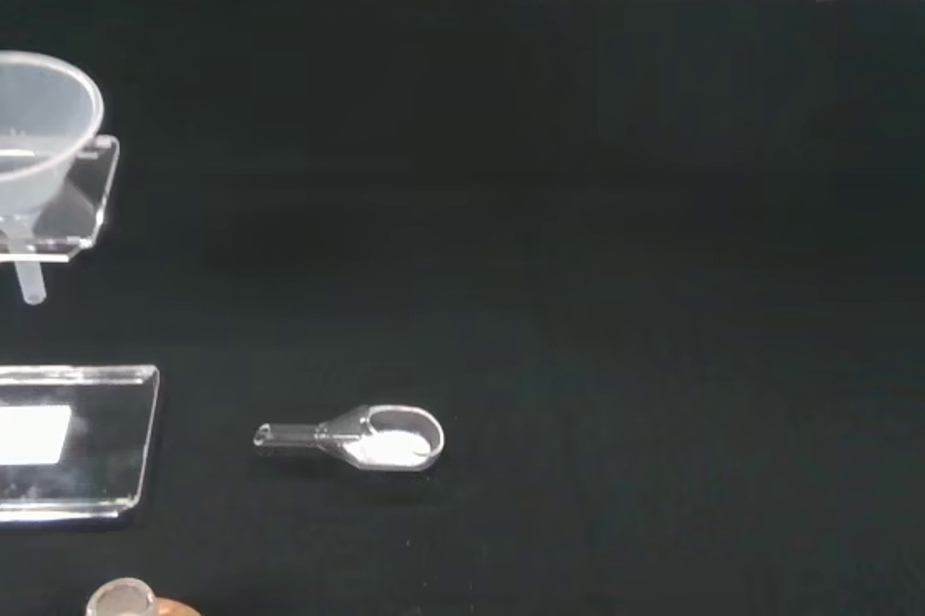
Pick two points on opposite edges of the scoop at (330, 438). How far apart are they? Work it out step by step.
True span ≈ 10.8 cm
Endpoints: (254, 438), (444, 438)
Apparent span = 444 - 254 = 190 px
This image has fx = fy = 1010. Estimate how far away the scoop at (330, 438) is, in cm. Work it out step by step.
Depth = focal length · true span / apparent span = 1010 · 10.8 / 190 = 57.4 cm
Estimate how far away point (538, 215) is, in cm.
75.1
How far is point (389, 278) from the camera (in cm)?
68.8
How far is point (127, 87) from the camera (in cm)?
83.7
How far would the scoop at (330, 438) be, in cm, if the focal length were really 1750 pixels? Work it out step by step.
Depth = focal length · true span / apparent span = 1750 · 10.8 / 190 = 99.5 cm
